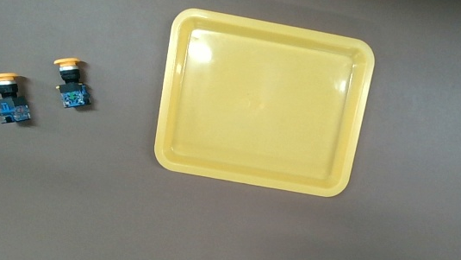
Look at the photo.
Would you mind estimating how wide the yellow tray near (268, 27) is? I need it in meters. Approximately 0.333m.
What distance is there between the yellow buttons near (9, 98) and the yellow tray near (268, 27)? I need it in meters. Approximately 0.437m.
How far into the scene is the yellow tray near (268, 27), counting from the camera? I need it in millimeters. Approximately 538mm.
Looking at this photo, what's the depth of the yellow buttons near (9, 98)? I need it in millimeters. Approximately 540mm.
